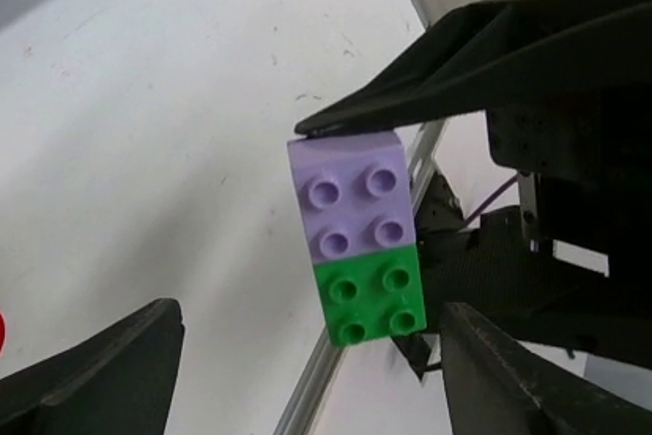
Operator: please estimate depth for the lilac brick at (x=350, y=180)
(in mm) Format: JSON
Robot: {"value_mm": 171}
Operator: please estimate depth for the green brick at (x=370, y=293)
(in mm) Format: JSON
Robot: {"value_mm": 189}
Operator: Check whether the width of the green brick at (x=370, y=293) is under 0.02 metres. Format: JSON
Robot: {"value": false}
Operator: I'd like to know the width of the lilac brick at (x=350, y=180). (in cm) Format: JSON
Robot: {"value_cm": 3.1}
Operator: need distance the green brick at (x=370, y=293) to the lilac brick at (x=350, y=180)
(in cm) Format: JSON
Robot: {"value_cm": 3.8}
